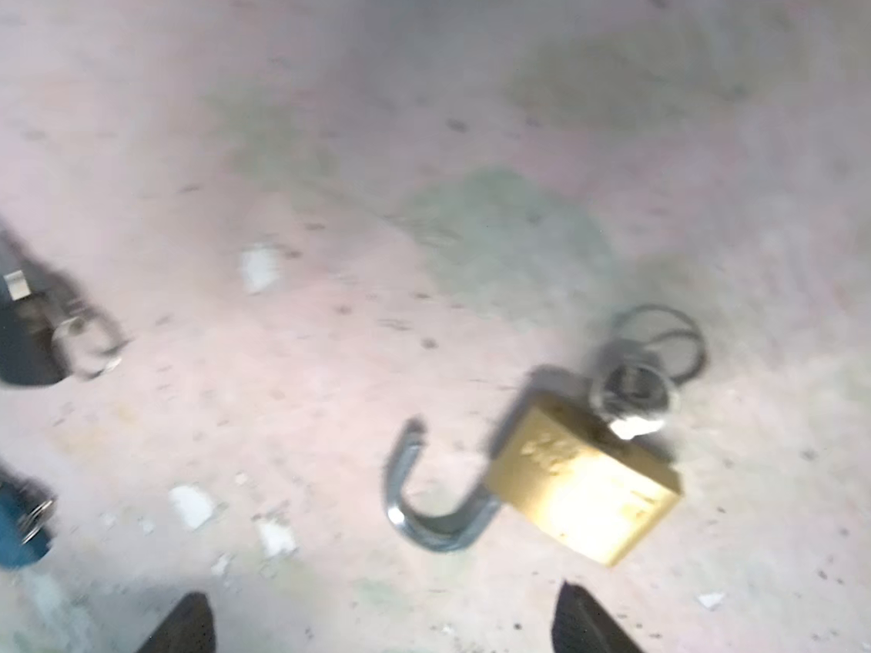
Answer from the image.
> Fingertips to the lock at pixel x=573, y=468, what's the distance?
That's about 54mm.
